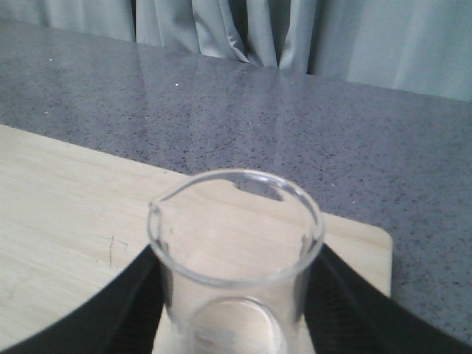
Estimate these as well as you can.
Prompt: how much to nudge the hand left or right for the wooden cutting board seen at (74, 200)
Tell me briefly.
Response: About 9.0 centimeters left, I think.

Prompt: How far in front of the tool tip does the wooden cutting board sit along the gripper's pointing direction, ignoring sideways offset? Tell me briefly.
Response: Approximately 8.4 centimeters.

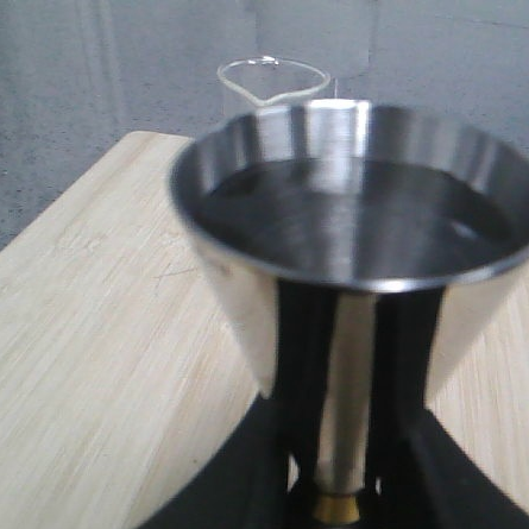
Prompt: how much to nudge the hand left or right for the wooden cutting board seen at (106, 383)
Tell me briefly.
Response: About 7.4 centimeters left, I think.

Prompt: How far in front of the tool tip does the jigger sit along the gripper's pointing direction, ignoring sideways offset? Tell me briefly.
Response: Approximately 0.6 centimeters.

